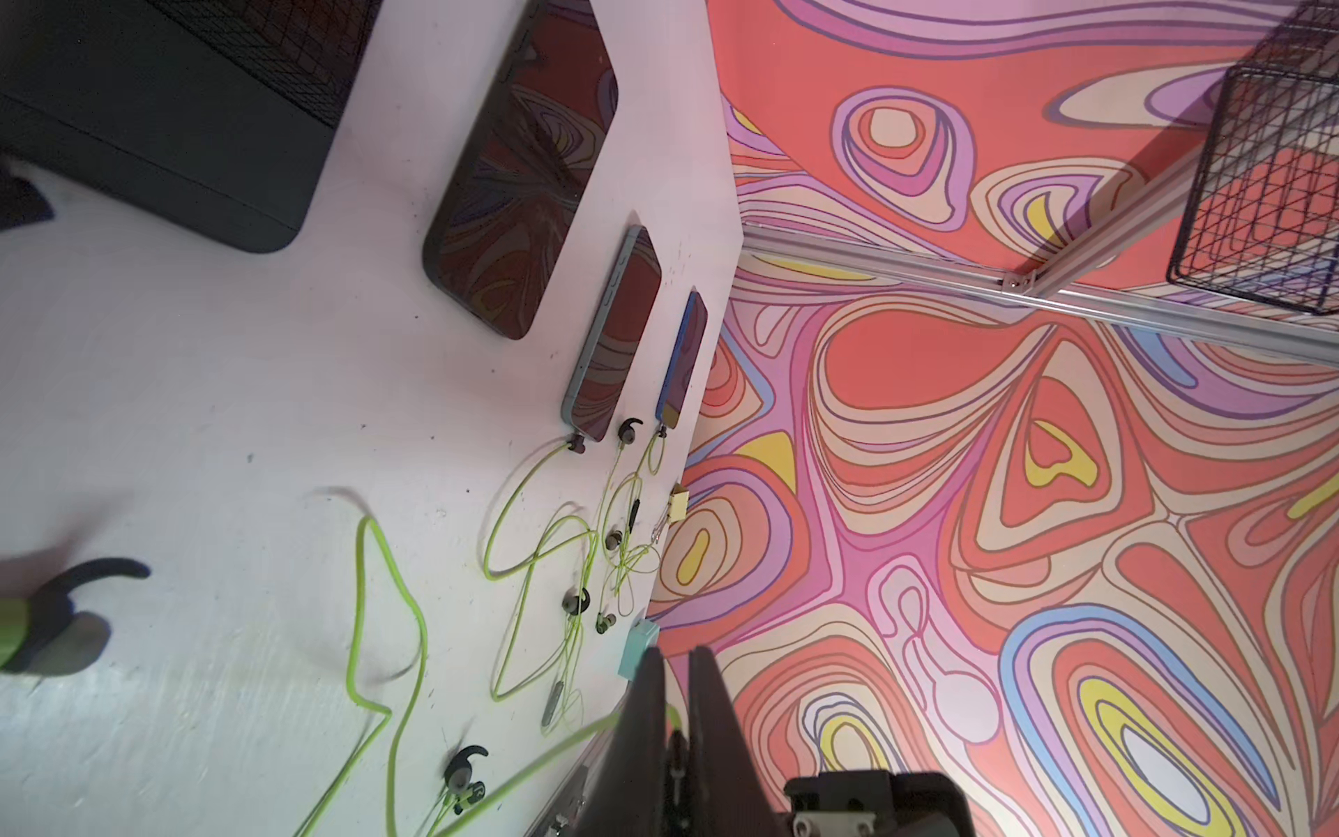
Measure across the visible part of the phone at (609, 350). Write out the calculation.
Actual size ~ 14.9 cm
Edges: (580, 431), (650, 239)
Apparent size = sqrt((650 - 580)**2 + (431 - 239)**2) = 204 px
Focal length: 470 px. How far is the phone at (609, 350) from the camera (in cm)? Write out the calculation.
Distance = focal length * actual size / apparent size = 470 * 14.9 / 204 = 34.3 cm
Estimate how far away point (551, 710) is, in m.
0.417
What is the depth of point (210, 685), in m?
0.141
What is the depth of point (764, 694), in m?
0.731
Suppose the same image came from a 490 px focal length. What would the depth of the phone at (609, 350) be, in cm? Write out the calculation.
Distance = focal length * actual size / apparent size = 490 * 14.9 / 204 = 35.8 cm
